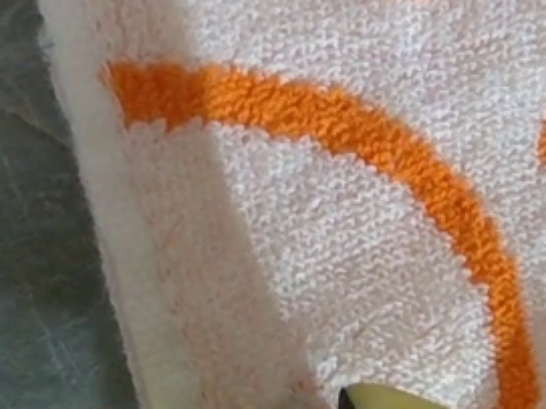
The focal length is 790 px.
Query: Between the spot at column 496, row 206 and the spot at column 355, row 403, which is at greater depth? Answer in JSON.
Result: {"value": "spot at column 496, row 206"}
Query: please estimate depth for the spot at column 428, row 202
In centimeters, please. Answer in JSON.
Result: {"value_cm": 10.8}
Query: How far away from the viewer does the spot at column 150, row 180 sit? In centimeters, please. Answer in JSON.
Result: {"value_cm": 9.9}
